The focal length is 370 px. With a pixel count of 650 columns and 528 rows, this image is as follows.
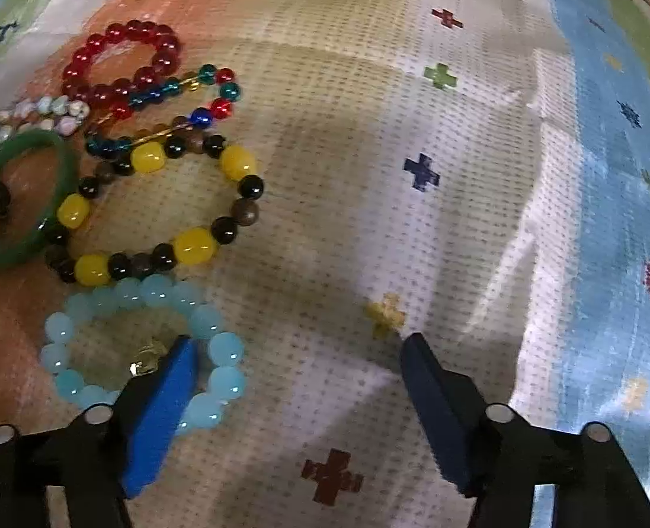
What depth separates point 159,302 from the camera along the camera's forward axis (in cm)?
11.5

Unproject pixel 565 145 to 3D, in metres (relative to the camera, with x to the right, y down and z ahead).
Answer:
(0.121, -0.057, 0.145)

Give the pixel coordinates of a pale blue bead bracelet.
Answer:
[141, 346]

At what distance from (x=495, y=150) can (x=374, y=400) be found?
11.4 cm

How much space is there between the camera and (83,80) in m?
0.148

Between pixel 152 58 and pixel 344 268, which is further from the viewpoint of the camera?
pixel 152 58

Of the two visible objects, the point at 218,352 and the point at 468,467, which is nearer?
the point at 468,467

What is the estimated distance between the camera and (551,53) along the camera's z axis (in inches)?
6.56

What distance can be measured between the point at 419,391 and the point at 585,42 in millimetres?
276

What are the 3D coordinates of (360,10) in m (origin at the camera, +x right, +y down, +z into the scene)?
(0.022, -0.140, 0.166)

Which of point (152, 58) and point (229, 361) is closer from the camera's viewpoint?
point (229, 361)

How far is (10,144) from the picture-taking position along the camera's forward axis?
12.9cm

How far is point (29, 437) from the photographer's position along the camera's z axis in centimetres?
6.1

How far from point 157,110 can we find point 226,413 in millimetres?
132

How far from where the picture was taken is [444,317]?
12.1 cm

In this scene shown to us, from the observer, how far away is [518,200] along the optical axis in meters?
0.134

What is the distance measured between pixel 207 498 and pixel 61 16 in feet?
1.022

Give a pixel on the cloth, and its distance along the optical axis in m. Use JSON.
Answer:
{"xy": [485, 163], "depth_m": 0.139}

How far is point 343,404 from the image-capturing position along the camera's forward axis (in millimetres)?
112
